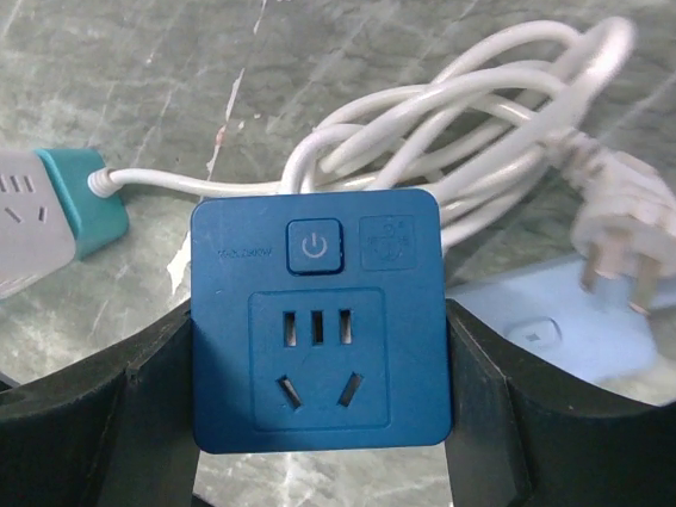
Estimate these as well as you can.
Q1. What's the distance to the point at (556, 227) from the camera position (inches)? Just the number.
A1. 8.1

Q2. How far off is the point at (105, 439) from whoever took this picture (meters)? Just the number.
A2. 0.078

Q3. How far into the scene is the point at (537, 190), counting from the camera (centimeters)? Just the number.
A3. 20.7

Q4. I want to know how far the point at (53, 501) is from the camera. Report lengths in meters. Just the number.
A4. 0.064

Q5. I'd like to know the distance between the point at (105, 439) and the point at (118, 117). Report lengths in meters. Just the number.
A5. 0.222

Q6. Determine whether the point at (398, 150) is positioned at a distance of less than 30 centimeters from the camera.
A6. Yes.

